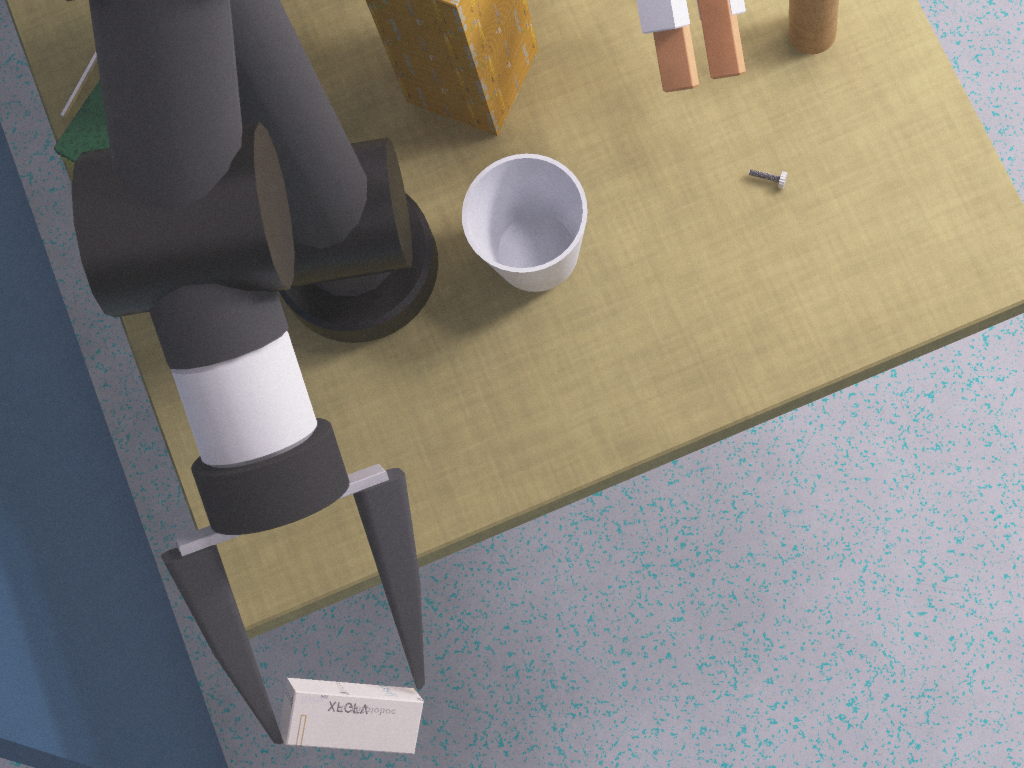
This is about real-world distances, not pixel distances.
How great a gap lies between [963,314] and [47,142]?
1.19 m

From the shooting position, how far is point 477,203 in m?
1.41

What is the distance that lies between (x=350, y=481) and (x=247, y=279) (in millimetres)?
136

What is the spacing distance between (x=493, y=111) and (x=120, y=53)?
49.9 centimetres

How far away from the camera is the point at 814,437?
6.788ft

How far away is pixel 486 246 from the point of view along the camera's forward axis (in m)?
1.43

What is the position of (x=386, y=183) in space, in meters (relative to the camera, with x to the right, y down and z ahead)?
(-0.080, -0.128, 1.328)

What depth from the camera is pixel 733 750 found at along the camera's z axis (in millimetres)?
1994

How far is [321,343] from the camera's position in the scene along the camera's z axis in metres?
1.46

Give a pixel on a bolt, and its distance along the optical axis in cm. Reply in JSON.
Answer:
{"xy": [770, 177], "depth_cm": 144.9}

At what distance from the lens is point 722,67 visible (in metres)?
1.34

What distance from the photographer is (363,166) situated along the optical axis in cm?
133.4

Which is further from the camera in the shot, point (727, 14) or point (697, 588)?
point (697, 588)

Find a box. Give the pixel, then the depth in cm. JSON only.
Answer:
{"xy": [350, 716], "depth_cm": 114.6}

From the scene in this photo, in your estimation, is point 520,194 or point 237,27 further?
point 520,194

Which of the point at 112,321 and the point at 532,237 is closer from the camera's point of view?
the point at 532,237

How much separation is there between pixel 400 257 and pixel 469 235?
0.06 meters

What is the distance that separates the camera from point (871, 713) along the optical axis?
1.99m

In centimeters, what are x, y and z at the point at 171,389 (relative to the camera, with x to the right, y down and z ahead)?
(-24.0, 0.4, 146.5)
